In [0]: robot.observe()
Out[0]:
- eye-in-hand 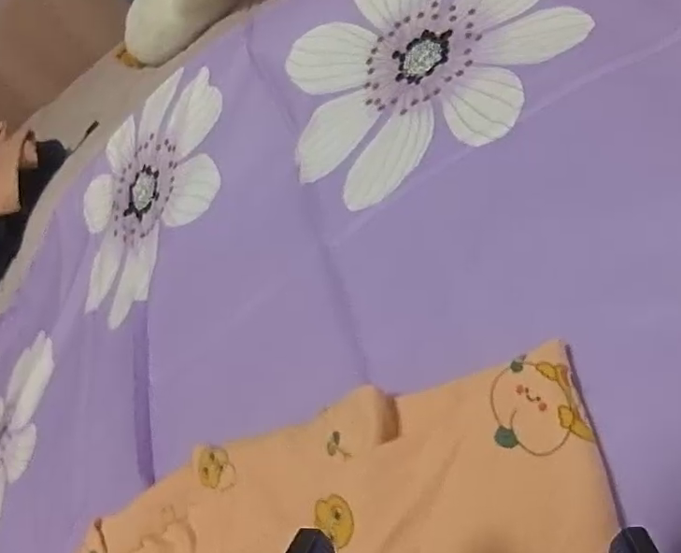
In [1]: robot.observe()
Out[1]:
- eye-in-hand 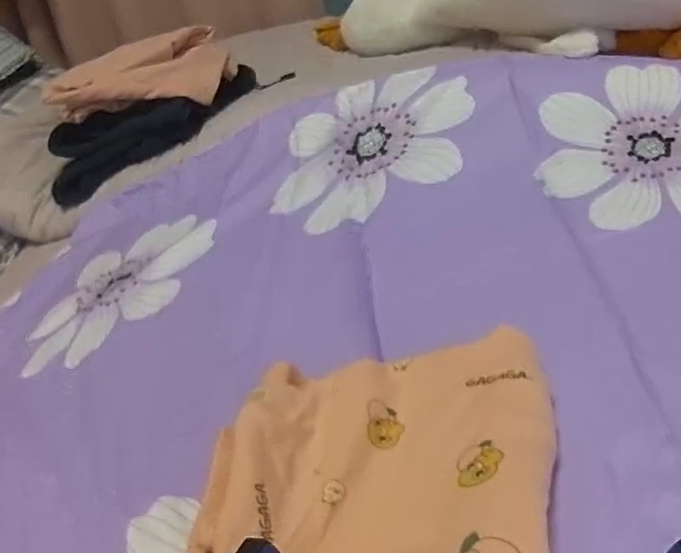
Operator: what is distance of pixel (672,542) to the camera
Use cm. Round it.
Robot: ~20 cm
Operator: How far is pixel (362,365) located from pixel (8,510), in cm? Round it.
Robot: ~31 cm
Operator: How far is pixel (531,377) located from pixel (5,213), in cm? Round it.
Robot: ~89 cm
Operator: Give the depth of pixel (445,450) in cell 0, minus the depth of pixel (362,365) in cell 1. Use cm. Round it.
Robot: -14 cm
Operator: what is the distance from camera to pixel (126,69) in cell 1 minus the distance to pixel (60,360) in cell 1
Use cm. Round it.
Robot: ~23 cm
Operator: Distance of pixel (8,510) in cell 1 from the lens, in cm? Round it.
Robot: ~37 cm
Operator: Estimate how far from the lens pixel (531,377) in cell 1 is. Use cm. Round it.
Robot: ~30 cm
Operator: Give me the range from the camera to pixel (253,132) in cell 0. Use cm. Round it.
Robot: ~46 cm
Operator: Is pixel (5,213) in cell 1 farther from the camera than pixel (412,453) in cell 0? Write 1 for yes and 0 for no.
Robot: 1
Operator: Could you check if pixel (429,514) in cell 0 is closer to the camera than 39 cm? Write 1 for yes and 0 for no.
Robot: 1
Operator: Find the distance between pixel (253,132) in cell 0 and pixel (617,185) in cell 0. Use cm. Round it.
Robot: ~30 cm
